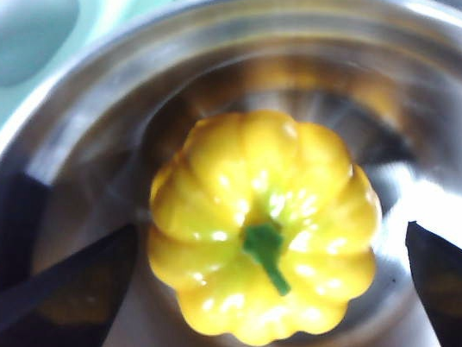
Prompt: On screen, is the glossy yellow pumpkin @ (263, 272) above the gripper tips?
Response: No.

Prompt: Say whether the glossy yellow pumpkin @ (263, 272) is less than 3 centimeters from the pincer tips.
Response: Yes.

